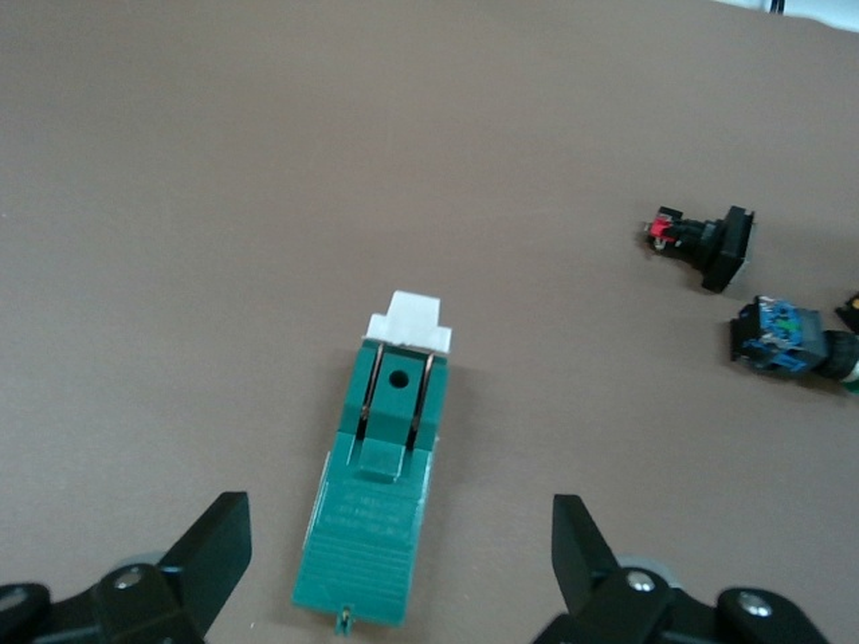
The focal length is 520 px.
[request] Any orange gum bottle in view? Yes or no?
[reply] No
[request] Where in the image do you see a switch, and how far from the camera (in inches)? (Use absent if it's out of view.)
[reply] column 383, row 485, 8.5 in
